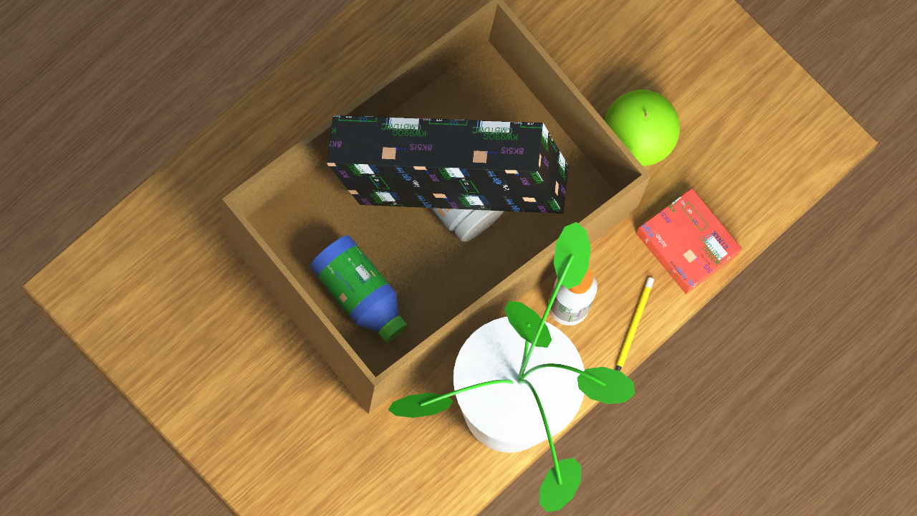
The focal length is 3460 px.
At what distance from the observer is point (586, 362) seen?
3.780m

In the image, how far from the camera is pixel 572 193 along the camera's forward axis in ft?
12.569

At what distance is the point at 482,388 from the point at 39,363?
1.217m

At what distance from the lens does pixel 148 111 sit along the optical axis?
4.810 meters

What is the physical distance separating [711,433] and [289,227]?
3.670ft

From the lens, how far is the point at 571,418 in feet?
11.912

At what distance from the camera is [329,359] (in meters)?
3.734

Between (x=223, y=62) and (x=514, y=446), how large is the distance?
1.328 m

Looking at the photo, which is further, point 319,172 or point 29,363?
point 29,363

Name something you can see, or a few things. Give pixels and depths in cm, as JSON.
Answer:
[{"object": "box", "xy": [688, 241], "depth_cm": 380.1}]

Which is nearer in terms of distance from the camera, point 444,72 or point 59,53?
point 444,72

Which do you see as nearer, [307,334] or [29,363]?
[307,334]

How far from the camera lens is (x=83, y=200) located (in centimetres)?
476.6

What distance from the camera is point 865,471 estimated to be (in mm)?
4741

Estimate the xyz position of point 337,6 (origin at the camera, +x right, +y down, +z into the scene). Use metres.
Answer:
(-0.171, -0.353, 4.876)

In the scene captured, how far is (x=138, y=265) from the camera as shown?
12.376 feet

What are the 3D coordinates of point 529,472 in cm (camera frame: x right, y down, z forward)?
(9.7, 29.1, 470.4)

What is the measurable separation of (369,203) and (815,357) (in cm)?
119.1
